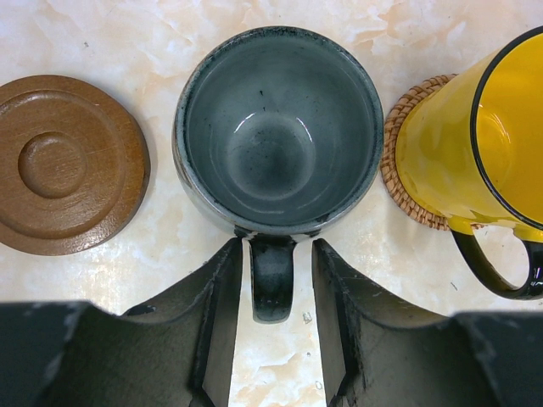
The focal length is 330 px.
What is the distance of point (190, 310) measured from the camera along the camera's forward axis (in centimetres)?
7.1

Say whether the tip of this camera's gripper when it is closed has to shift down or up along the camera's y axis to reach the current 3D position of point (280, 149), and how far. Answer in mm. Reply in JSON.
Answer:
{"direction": "up", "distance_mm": 43}

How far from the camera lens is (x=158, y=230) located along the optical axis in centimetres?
21.3

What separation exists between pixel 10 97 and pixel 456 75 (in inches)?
11.22

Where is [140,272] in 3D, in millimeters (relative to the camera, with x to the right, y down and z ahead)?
(-87, 44, 213)

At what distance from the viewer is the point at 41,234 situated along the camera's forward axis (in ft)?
0.654

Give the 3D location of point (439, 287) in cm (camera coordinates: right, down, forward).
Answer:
(11.4, 5.7, 22.8)

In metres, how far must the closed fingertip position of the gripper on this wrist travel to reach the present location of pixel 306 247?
0.074

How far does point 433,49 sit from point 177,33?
0.172 metres

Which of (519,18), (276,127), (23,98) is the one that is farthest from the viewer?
(519,18)

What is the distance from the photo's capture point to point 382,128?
12.5 cm

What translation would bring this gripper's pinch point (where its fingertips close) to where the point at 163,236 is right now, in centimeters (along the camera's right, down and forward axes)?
(-7.4, 0.2, 6.4)

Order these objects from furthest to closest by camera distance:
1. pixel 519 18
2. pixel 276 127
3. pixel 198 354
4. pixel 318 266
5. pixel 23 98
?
pixel 519 18
pixel 23 98
pixel 276 127
pixel 318 266
pixel 198 354

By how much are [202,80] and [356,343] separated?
0.337 feet

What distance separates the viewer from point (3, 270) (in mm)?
206

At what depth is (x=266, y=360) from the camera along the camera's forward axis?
21.9 centimetres

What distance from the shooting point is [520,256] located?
0.232m

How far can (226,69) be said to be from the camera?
0.416 ft

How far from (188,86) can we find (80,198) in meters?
0.127

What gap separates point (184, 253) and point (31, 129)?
0.390 feet

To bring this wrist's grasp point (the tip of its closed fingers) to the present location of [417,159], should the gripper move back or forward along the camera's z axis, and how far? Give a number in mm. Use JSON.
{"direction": "forward", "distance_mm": 35}

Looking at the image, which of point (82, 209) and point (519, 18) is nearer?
point (82, 209)

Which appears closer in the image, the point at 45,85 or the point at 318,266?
the point at 318,266

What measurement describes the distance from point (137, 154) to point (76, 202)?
1.88 inches

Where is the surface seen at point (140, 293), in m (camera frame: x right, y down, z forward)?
(-0.087, 0.058, 0.213)

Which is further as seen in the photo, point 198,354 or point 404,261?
point 404,261

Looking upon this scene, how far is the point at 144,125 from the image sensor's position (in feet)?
0.696
